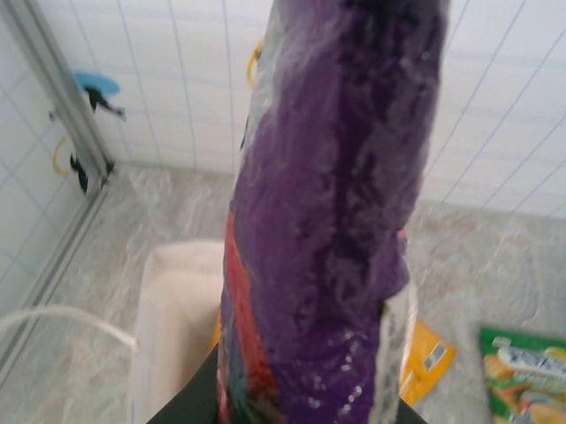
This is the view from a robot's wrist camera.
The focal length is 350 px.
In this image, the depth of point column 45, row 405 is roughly forty-three centimetres.
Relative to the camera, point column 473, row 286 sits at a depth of fifty-six centimetres.
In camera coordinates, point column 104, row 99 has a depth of fifty-eight centimetres.
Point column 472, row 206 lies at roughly sixty-six centimetres from the camera.
